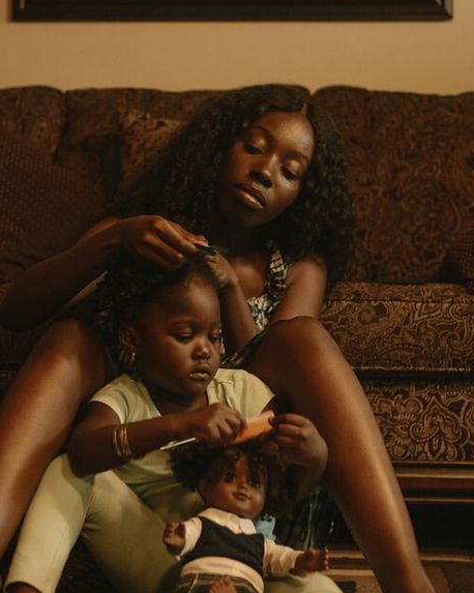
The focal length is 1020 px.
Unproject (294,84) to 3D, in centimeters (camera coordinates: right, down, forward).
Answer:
(17, -62, 295)

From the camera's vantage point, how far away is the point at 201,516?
52.0 inches

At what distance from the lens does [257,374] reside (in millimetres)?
1537

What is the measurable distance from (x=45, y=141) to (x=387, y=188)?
0.90 meters

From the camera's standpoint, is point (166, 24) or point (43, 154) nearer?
point (43, 154)

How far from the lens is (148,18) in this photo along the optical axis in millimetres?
3034

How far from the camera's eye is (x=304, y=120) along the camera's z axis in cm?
186

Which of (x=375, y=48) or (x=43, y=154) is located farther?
(x=375, y=48)

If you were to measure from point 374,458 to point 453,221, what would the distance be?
1.15 meters

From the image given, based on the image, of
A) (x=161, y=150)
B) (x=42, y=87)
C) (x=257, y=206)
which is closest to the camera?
(x=257, y=206)

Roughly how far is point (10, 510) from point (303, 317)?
51 cm

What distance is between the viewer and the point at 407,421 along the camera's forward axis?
1.90 metres

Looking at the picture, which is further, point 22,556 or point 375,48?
point 375,48

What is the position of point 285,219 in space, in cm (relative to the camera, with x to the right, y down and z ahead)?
(9, -15, 195)

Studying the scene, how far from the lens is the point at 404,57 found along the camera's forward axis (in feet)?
9.85

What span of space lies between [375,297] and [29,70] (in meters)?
1.64

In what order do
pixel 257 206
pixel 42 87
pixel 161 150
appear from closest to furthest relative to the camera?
pixel 257 206 < pixel 161 150 < pixel 42 87

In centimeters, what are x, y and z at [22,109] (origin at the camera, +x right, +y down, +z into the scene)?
(-57, -50, 270)

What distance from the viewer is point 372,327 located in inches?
73.5

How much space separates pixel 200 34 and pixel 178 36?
0.22 ft

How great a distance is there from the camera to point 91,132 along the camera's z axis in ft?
8.67

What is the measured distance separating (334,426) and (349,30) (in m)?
1.89

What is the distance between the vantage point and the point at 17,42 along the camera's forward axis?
3089mm
